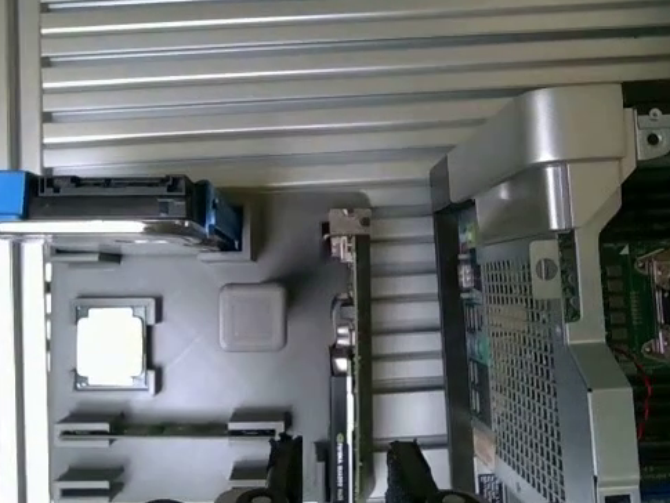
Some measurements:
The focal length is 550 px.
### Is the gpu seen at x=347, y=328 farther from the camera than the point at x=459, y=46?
no

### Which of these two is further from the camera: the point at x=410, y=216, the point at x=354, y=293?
the point at x=410, y=216

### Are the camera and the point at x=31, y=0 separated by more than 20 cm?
yes

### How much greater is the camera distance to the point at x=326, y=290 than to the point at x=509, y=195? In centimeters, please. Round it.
about 10 cm

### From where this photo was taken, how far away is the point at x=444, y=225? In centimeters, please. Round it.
about 37 cm

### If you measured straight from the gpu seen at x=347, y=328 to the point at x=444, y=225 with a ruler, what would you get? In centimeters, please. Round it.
about 11 cm

